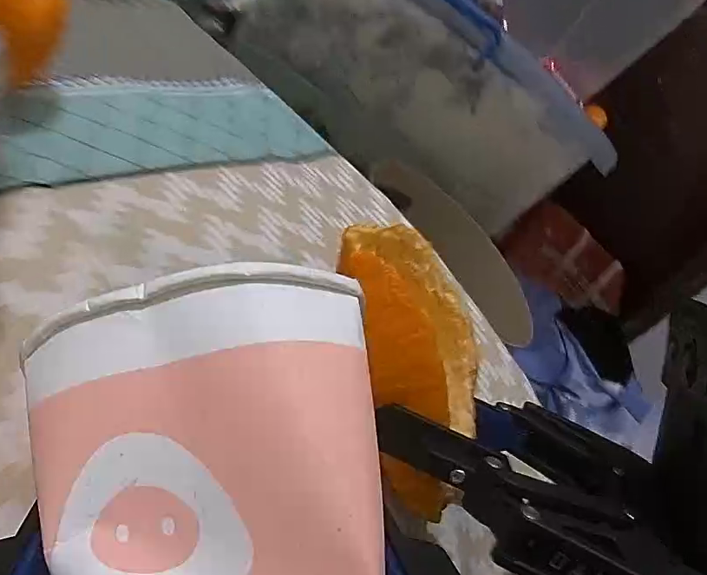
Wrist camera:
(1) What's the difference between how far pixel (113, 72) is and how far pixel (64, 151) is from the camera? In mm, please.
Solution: 81
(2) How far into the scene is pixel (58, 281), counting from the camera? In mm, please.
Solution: 165
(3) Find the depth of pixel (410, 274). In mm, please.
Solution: 211
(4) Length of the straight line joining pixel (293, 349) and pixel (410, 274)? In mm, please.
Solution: 128
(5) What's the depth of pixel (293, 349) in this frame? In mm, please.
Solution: 89
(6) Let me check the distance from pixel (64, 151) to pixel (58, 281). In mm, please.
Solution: 84
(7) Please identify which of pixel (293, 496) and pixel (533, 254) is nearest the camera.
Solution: pixel (293, 496)
